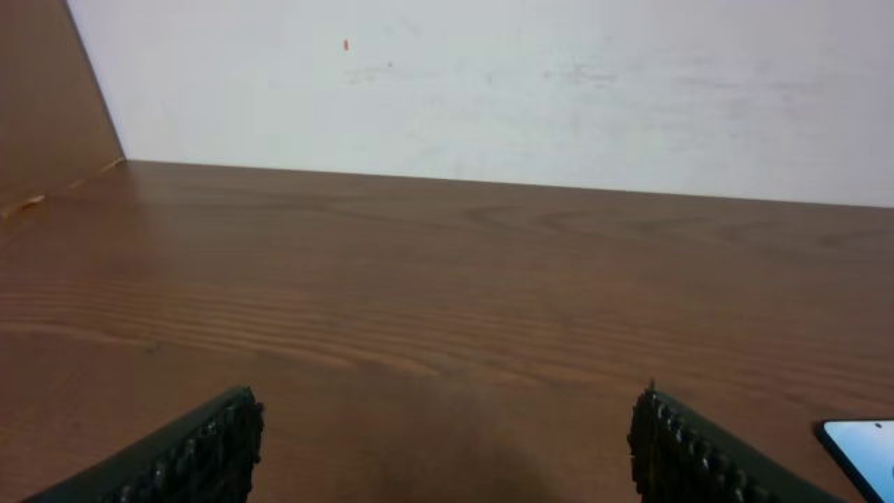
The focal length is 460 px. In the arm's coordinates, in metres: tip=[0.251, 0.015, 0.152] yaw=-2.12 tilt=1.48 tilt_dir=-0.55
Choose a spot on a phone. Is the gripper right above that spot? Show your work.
Phone: at (858, 440)
Where the gripper would land: below the picture
Offset right in the picture ≈ 0.251 m
Offset up in the picture ≈ 0.111 m
Picture right, in the arm's axes = (cos(yaw), sin(yaw)) = (cos(-2.12), sin(-2.12)) = (-0.522, -0.853)
Picture up, in the arm's axes = (-sin(yaw), cos(yaw)) = (0.853, -0.522)
Move = offset right · picture right + offset up · picture up = 0.251 · (-0.522, -0.853) + 0.111 · (0.853, -0.522) = (-0.036, -0.272) m
Goal = tip + move = (0.251, 0.015) + (-0.036, -0.272) = (0.215, -0.257) m
Distance to move = √((-0.036)² + (-0.272)²) = 0.274 m
Lined up (within 0.02 m)? 0.274 ≥ 0.02, so no
